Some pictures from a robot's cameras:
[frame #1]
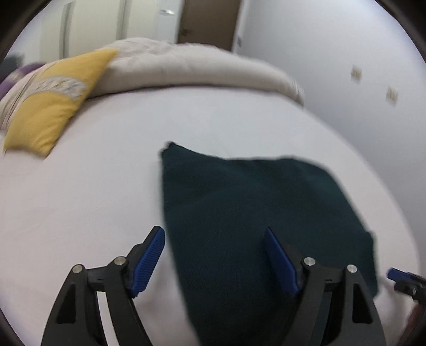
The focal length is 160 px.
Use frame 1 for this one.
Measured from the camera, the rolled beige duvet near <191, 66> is 0.444m away.
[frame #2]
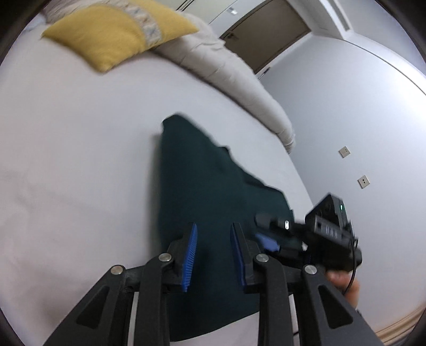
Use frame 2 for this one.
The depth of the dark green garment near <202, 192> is 0.181m.
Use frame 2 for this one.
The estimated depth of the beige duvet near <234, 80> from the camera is 0.550m.
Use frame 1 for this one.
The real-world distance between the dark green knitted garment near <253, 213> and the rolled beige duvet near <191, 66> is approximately 0.529m.
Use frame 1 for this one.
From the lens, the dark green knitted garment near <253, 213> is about 0.133m away.
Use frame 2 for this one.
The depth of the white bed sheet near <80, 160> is 0.132m.
